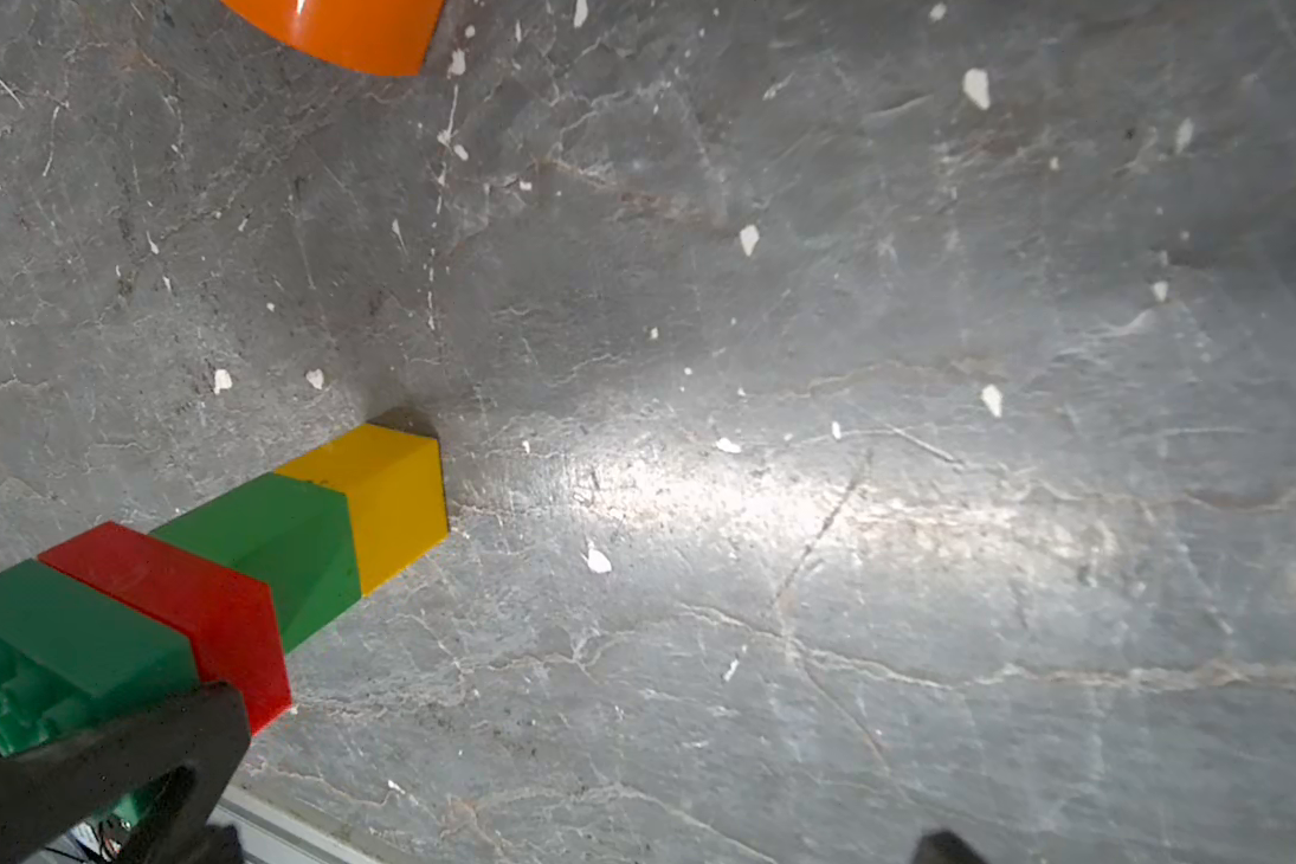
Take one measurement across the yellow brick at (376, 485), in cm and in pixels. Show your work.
Real span ≈ 4.1 cm
Endpoints: (343, 437), (424, 553)
Span in pixels = sqrt((424 - 343)^2 + (553 - 437)^2) = 141 px
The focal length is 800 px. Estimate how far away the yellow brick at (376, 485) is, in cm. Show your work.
Depth = focal length * real span / span in pixels = 800 * 4.1 / 141 = 23.3 cm
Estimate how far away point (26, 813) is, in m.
0.128
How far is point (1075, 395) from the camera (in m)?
0.155
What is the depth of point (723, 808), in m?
0.235
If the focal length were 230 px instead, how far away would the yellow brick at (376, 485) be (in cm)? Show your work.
Depth = focal length * real span / span in pixels = 230 * 4.1 / 141 = 6.7 cm
